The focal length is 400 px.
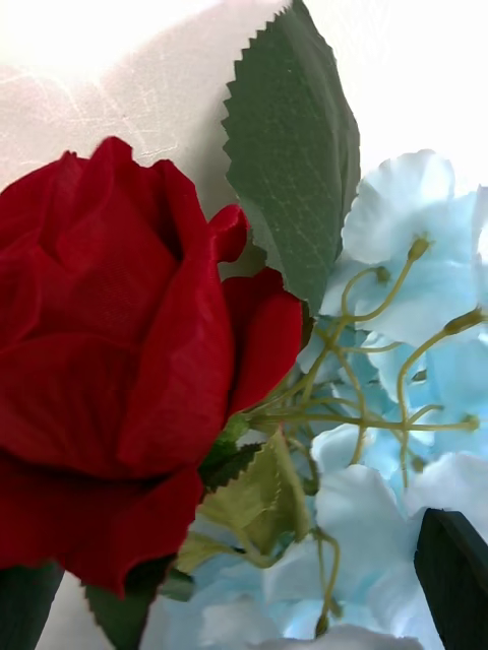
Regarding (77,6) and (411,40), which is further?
(411,40)

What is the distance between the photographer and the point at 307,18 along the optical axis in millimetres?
122

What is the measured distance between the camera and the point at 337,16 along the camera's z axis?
13.0 cm

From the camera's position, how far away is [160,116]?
115 millimetres

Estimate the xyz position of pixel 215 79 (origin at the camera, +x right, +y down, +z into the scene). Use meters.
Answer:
(-0.008, -0.074, 0.118)

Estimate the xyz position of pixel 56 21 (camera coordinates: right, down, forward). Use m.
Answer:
(-0.046, -0.075, 0.098)

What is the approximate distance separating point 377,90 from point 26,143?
0.121 metres

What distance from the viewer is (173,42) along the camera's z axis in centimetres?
11.1

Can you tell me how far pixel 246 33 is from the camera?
0.119 meters

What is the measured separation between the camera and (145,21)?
0.349 feet

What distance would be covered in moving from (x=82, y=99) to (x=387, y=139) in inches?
4.36

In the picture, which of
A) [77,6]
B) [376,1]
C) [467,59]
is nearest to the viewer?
[77,6]

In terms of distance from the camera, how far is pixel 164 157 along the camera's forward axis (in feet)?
0.387

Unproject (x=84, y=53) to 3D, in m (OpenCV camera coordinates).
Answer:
(-0.041, -0.071, 0.102)

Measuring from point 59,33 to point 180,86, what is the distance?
0.106ft

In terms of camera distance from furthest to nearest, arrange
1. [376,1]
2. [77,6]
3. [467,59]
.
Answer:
[467,59]
[376,1]
[77,6]

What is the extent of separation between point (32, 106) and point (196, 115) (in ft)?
0.146

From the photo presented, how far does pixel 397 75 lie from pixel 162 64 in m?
0.090

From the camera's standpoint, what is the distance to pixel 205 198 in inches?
5.02

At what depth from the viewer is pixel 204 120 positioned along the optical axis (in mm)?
121

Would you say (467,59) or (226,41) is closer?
(226,41)

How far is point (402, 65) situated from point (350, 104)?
0.092 feet

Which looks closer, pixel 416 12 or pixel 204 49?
pixel 204 49
